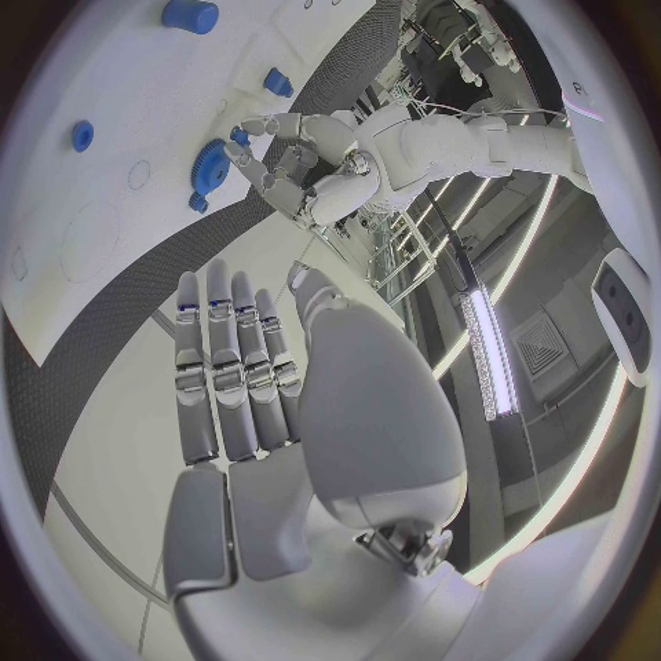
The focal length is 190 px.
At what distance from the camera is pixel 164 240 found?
0.178 m

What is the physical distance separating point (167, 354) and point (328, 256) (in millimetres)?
1087

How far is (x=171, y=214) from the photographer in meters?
0.163

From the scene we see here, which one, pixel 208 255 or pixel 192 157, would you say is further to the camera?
pixel 208 255

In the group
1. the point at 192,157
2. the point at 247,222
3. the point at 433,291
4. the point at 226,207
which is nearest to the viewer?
the point at 192,157

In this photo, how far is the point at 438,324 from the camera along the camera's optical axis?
2.284m

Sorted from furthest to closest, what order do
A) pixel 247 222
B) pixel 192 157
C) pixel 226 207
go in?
pixel 247 222 → pixel 226 207 → pixel 192 157

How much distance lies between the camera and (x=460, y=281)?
2.095m

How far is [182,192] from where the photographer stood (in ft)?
0.520

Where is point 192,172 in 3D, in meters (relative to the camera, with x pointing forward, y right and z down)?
(0.153, -0.153, -0.145)

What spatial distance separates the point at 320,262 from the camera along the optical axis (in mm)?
1213

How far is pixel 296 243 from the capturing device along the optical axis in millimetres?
1177

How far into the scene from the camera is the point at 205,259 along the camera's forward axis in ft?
1.118

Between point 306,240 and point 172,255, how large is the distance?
3.543 feet

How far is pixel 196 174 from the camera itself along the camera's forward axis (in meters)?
0.153

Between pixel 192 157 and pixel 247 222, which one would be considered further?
pixel 247 222

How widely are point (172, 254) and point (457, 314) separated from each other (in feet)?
8.907

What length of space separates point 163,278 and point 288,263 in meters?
0.931

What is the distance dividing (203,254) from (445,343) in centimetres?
256.9

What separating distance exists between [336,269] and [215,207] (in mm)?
1052

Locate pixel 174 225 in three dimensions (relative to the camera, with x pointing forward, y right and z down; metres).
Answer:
(0.179, -0.195, -0.108)

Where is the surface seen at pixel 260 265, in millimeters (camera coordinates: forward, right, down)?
(1035, -376, -302)

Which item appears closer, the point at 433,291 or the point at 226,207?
the point at 226,207
